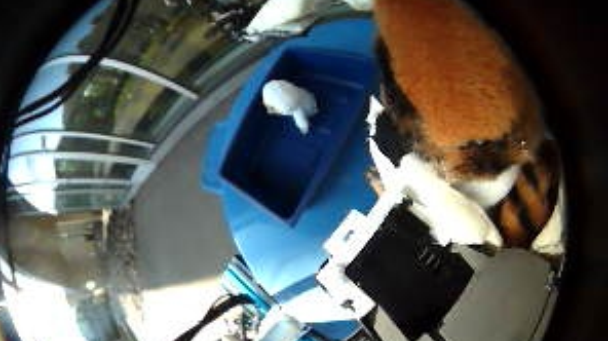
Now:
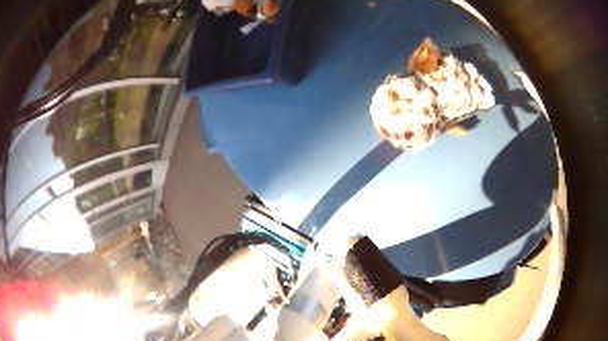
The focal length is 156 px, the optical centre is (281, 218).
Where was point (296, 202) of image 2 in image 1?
[275, 280]
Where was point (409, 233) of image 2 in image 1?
[342, 316]
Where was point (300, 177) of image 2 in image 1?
[283, 267]
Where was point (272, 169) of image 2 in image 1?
[265, 253]
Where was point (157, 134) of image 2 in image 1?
[156, 136]
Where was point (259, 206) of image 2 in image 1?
[244, 267]
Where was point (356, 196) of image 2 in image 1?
[314, 289]
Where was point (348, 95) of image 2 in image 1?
[329, 232]
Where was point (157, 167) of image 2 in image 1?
[143, 165]
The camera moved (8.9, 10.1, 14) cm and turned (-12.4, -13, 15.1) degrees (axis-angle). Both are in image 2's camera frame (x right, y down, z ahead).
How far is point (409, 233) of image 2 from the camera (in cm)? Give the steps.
Same point in image 1: (342, 316)
Lens distortion: too large to triangulate
Depth by eye: about 20.5 cm
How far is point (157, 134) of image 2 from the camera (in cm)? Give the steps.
Same point in image 1: (156, 136)
Lens distortion: too large to triangulate
Depth by eye: about 169.5 cm
